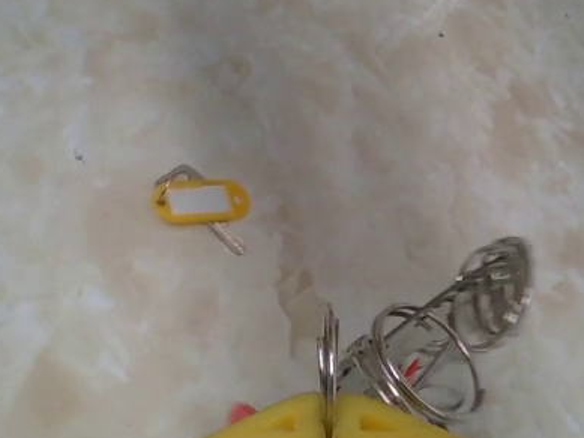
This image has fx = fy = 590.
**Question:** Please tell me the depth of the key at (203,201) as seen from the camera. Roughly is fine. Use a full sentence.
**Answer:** Relative to the camera, the key at (203,201) sits at a depth of 29 cm.

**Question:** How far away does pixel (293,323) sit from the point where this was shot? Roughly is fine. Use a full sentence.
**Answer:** The range from the camera to pixel (293,323) is 28 cm.

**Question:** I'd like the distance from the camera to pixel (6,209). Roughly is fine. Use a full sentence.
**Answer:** Seen from the camera, pixel (6,209) lies at a depth of 25 cm.

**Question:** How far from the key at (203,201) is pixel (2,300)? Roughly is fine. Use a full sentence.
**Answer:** As the crow flies, pixel (2,300) to the key at (203,201) is 10 cm.

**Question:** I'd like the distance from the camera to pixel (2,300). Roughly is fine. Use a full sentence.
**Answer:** The z-distance from the camera to pixel (2,300) is 23 cm.

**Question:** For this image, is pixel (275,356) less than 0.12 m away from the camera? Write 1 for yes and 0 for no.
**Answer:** 0

